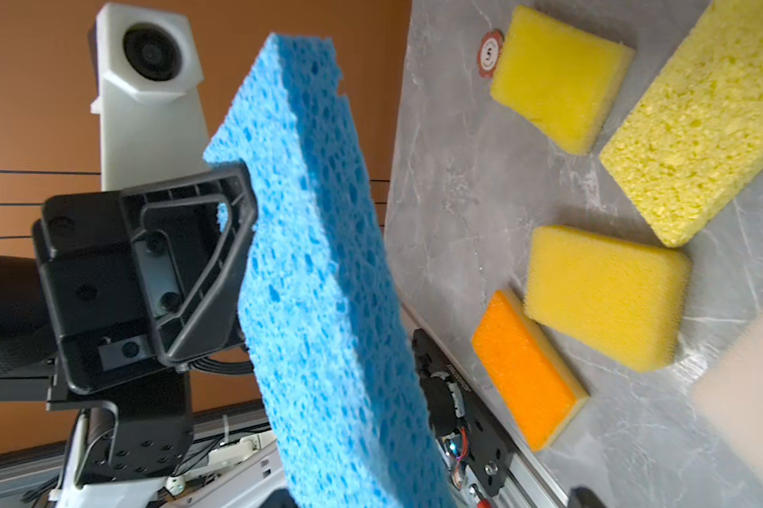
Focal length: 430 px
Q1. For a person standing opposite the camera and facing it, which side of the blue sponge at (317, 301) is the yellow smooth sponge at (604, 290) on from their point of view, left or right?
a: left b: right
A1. a

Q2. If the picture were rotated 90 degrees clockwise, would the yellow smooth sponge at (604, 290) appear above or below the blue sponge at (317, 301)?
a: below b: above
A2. a

